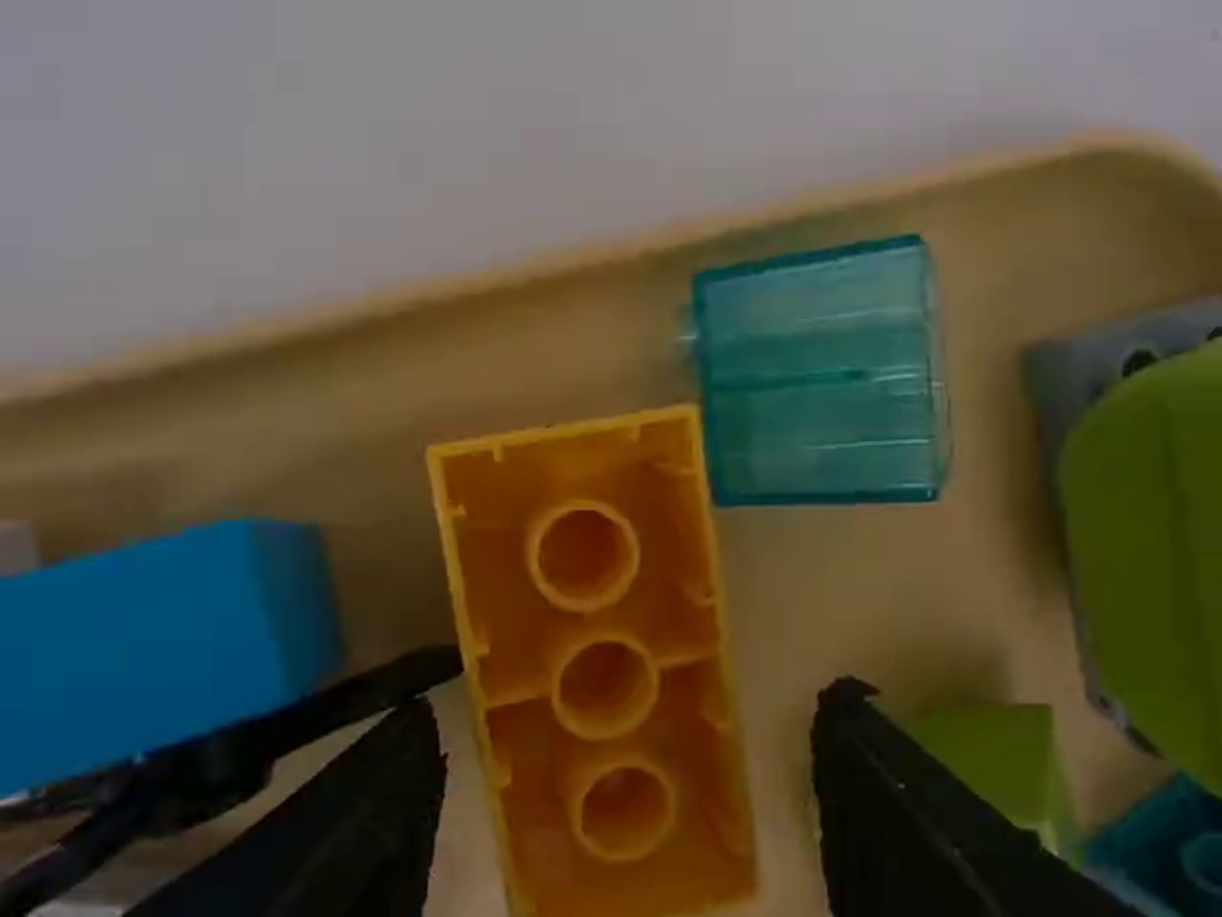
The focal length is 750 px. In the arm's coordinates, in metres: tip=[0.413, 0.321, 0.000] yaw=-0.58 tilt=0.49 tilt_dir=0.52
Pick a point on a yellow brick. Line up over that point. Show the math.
Yellow brick: pixel (606, 660)
Going straight down, the gripper lands at: (631, 736)
Offset right in the image ≈ -0.004 m
Offset up in the image ≈ 0.012 m
Image right, in the arm's axes = (cos(yaw), sin(yaw)) = (cos(-0.58), sin(-0.58)) = (0.836, -0.548)
Image up, in the arm's axes = (-sin(yaw), cos(yaw)) = (0.548, 0.836)
Move = offset right · image right + offset up · image up = -0.004 · (0.836, -0.548) + 0.012 · (0.548, 0.836) = (0.003, 0.012) m
Target = tip + move = (0.413, 0.321) + (0.003, 0.012) = (0.416, 0.333) m
Distance to move = √(0.003² + 0.012²) = 0.012 m
Lined up before moving (within 0.02 m)? 0.012 < 0.02, so yes
